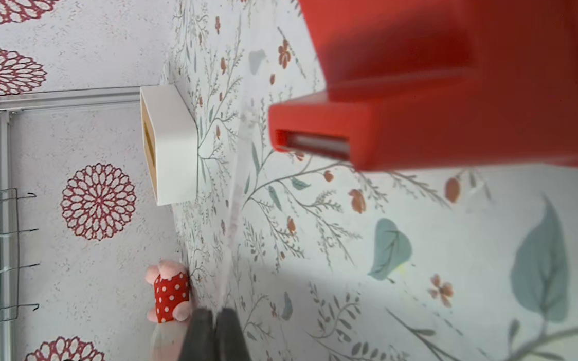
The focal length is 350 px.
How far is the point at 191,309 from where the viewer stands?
0.622 metres

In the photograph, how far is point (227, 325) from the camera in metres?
0.088

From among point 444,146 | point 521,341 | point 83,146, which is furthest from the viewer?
point 83,146

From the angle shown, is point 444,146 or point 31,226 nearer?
point 444,146

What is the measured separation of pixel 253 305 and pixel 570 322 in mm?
271

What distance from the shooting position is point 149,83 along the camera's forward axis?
81.4 centimetres

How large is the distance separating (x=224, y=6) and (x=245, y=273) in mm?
248

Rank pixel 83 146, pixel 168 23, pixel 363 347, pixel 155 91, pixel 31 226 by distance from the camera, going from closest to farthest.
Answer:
pixel 363 347 → pixel 155 91 → pixel 168 23 → pixel 31 226 → pixel 83 146

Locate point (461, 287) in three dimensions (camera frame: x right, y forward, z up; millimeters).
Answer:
(58, 145, -34)

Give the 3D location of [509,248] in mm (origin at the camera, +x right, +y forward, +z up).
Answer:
(65, 127, -18)

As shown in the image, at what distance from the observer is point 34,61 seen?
586 mm

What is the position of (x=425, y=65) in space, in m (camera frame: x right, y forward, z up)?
(0.029, 0.083, 0.025)

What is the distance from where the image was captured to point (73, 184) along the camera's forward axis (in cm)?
73.9

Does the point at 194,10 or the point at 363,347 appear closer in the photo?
the point at 363,347

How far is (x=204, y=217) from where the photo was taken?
49.0 centimetres

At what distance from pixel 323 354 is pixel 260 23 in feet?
0.702

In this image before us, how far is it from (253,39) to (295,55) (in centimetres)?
6.6

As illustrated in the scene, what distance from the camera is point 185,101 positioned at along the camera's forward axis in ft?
1.660

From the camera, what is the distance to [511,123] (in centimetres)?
8.1

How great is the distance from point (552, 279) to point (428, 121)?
74mm

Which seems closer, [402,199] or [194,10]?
[402,199]

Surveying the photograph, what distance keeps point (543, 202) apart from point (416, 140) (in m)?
0.064

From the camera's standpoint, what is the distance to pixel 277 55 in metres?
0.235
